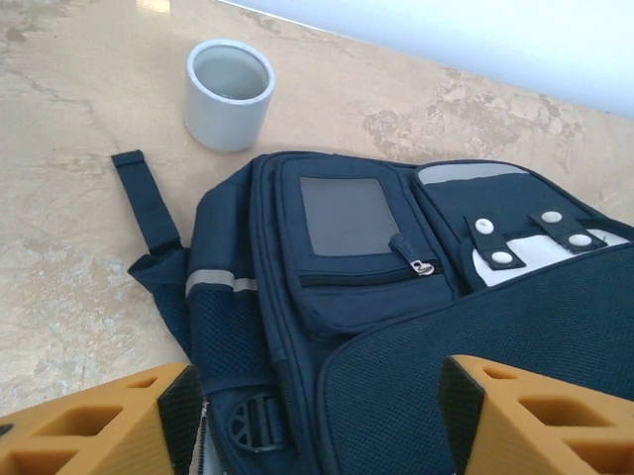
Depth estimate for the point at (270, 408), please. 24.5 centimeters from the camera.
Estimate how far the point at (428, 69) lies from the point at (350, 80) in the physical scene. ~13.5 centimeters
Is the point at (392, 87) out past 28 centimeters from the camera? Yep
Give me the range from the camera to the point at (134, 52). I'd estimate 39.7 centimeters.
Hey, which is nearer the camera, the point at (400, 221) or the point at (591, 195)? The nearer one is the point at (400, 221).
